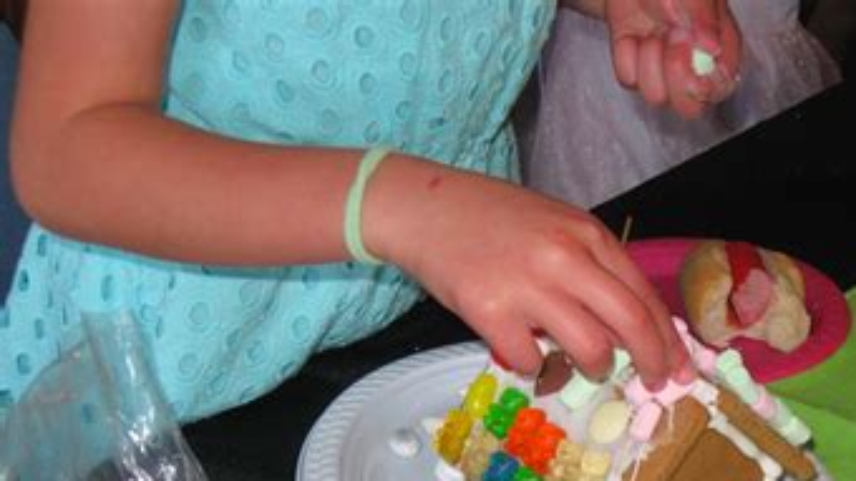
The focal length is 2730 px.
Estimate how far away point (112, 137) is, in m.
1.071
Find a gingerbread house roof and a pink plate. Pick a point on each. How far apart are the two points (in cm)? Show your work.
Gingerbread house roof: at (608, 444), depth ≈ 109.2 cm
Pink plate: at (754, 348), depth ≈ 132.7 cm
Offset across the image ≈ 8.6 cm
Depth offset = 132.7 - 109.2 = 23.5 cm
Total distance = √(offset across the image² + depth offset²) = √(8.6² + 23.5²) = 25.0 cm
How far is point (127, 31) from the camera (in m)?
1.071
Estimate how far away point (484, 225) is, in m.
1.032
